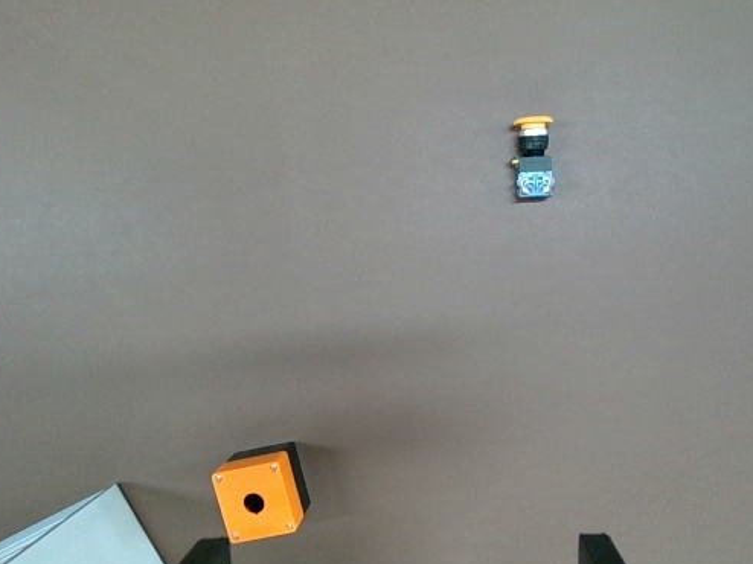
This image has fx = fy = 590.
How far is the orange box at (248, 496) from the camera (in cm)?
58.3
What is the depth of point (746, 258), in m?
0.611
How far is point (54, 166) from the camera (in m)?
0.613
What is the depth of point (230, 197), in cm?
61.4
